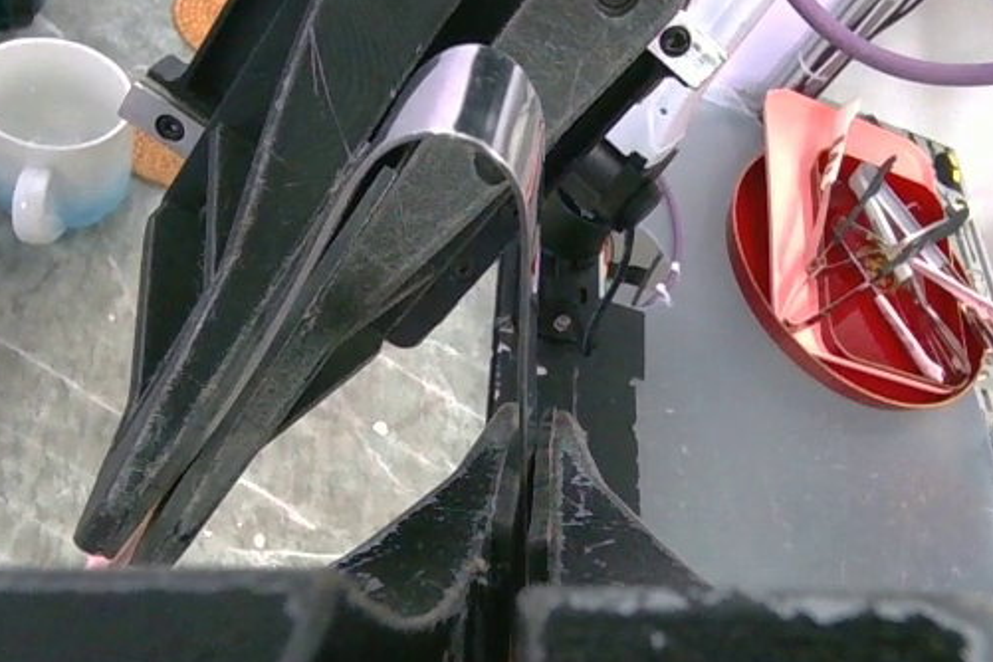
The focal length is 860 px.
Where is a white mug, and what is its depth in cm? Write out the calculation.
Pixel: (48, 88)
Edge pixels: (37, 39), (73, 228)
Size in pixels = √((73 - 37)² + (228 - 39)²) = 192 px
True size ≈ 11.5 cm
Depth = focal length × true size / size in pixels = 860 × 11.5 / 192 = 51.5 cm
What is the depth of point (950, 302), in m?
0.85
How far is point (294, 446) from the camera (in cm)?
54.4
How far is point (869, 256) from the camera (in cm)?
83.6
